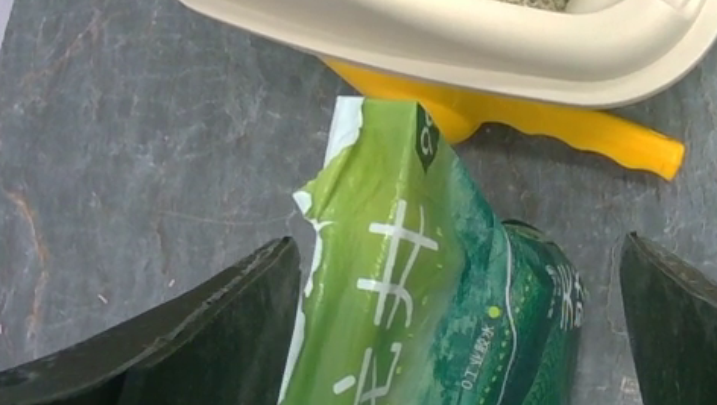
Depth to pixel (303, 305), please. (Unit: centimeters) It's about 22.3 centimeters away.
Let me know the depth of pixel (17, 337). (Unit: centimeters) I'd estimate 57.5 centimeters.
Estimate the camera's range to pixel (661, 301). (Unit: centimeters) It's 11.3 centimeters away.
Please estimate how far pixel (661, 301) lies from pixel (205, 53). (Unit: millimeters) Close to 455 millimeters.
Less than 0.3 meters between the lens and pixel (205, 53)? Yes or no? no
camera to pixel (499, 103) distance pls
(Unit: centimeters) Approximately 35.4 centimeters.
